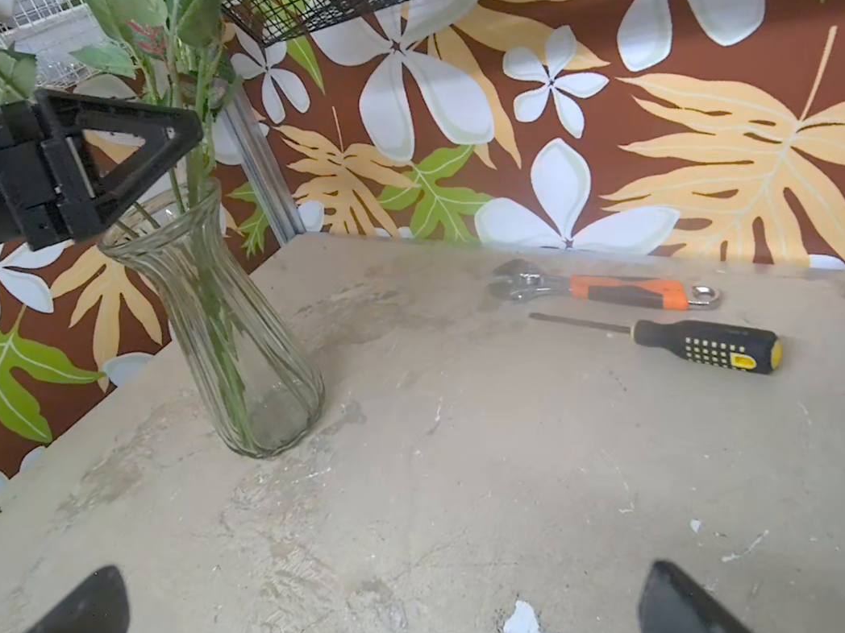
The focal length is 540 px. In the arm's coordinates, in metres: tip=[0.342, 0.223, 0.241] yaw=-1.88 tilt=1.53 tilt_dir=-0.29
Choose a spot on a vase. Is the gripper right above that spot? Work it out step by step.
Vase: pixel (256, 375)
Spot straight below the gripper: below the picture
Error right in the picture: about -0.163 m
Error up in the picture: about 0.299 m
Picture right, in the arm's axes = (cos(yaw), sin(yaw)) = (cos(-1.88), sin(-1.88)) = (-0.304, -0.953)
Picture up, in the arm's axes = (-sin(yaw), cos(yaw)) = (0.953, -0.304)
Move = error right * picture right + error up * picture up = -0.163 * (-0.304, -0.953) + 0.299 * (0.953, -0.304) = (0.334, 0.064) m
Goal = tip + move = (0.342, 0.223) + (0.334, 0.064) = (0.676, 0.287) m
Distance to move = sqrt(0.334^2 + 0.064^2) = 0.340 m
Lined up (within 0.02 m)? 0.340 >= 0.02, so no
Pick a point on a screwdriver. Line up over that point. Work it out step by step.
Screwdriver: pixel (724, 345)
Spot straight below the gripper: below the picture
Error right in the picture: about 0.178 m
Error up in the picture: about 0.249 m
Picture right, in the arm's axes = (cos(yaw), sin(yaw)) = (cos(-1.88), sin(-1.88)) = (-0.304, -0.953)
Picture up, in the arm's axes = (-sin(yaw), cos(yaw)) = (0.953, -0.304)
Move = error right * picture right + error up * picture up = 0.178 * (-0.304, -0.953) + 0.249 * (0.953, -0.304) = (0.183, -0.245) m
Goal = tip + move = (0.342, 0.223) + (0.183, -0.245) = (0.525, -0.022) m
Distance to move = sqrt(0.183^2 + (-0.245)^2) = 0.306 m
Already lined up (within 0.02 m)? 0.306 >= 0.02, so no
